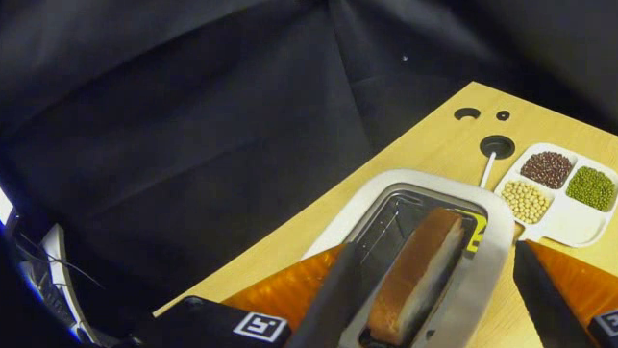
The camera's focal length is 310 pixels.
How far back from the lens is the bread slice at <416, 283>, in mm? 124 millimeters
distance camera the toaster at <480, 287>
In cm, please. 14.8 centimeters
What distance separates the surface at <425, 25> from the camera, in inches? 21.6 inches
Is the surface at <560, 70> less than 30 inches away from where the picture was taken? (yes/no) yes
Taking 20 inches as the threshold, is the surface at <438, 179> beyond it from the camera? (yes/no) no
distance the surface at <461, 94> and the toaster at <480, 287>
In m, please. 0.467 meters
